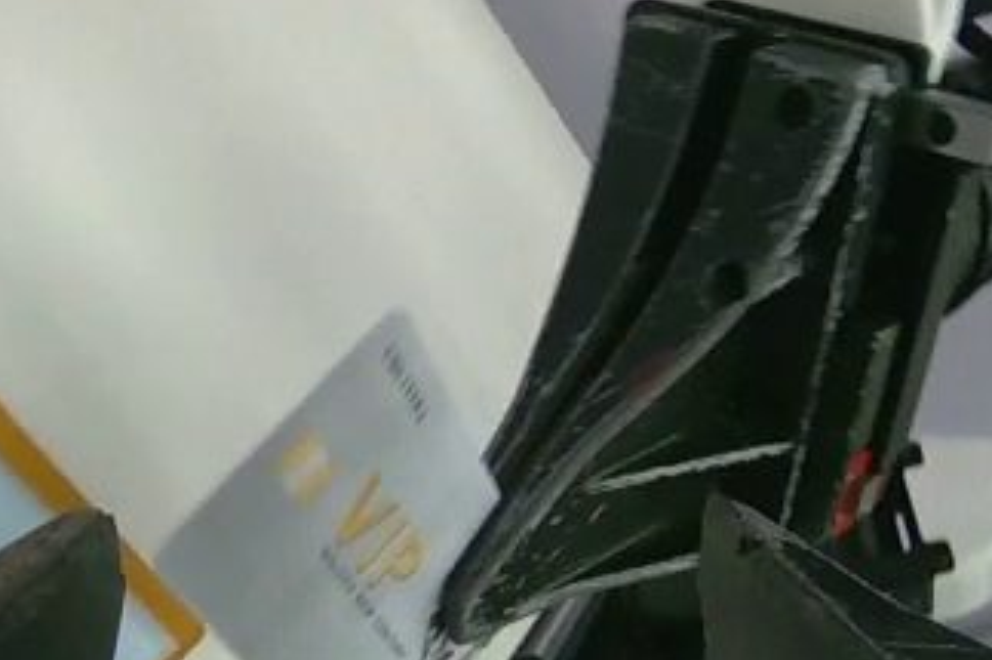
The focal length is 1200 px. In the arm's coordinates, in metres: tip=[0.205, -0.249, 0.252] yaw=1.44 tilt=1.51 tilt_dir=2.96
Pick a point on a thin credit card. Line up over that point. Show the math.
Thin credit card: pixel (314, 560)
Going straight down, the gripper lands at: (199, 643)
Error right in the image ≈ 0.016 m
Error up in the image ≈ 0.017 m
Image right, in the arm's axes = (cos(yaw), sin(yaw)) = (cos(1.44), sin(1.44)) = (0.130, 0.991)
Image up, in the arm's axes = (-sin(yaw), cos(yaw)) = (-0.991, 0.130)
Move = error right × image right + error up × image up = 0.016 × (0.130, 0.991) + 0.017 × (-0.991, 0.130) = (-0.015, 0.018) m
Target = tip + move = (0.205, -0.249) + (-0.015, 0.018) = (0.190, -0.231) m
Length of the move = √((-0.015)² + 0.018²) = 0.023 m
Already lined up (within 0.02 m)? 0.023 ≥ 0.02, so no
